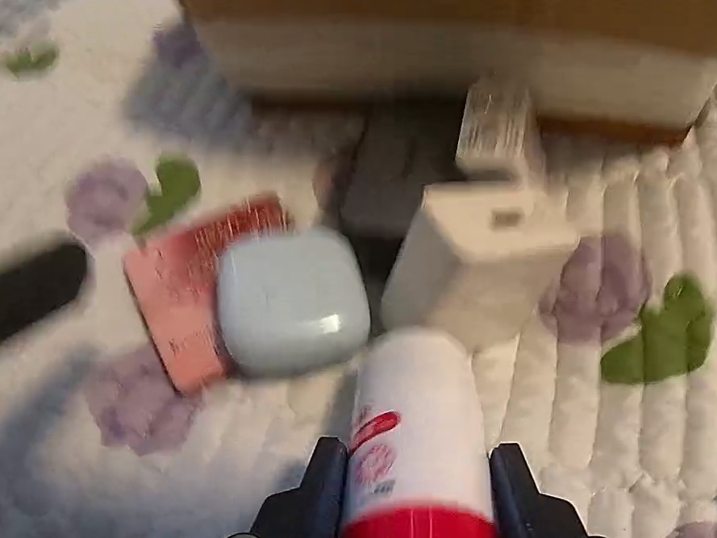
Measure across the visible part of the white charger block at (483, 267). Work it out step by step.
True size ≈ 4.6 cm
Edges: (405, 236), (543, 292)
Apparent size = √((543 - 405)² + (292 - 236)²) = 149 px
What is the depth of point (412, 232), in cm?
14.3
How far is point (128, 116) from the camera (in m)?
0.21
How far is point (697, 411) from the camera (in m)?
0.14
